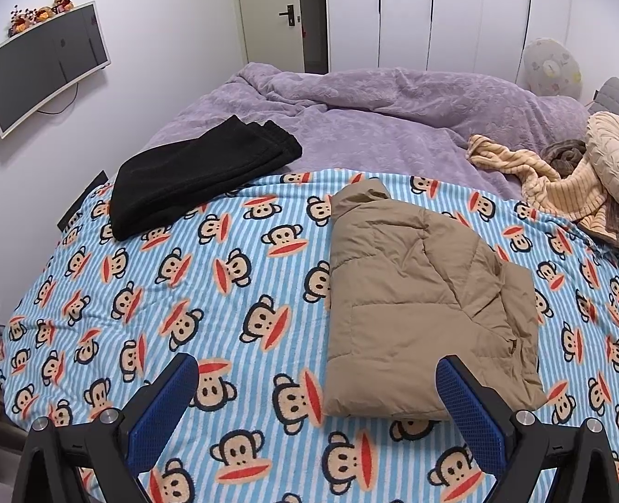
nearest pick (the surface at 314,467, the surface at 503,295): the surface at 314,467
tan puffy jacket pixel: 424,314
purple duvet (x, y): 382,111
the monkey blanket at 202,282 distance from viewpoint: 457 mm
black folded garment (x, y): 193,176
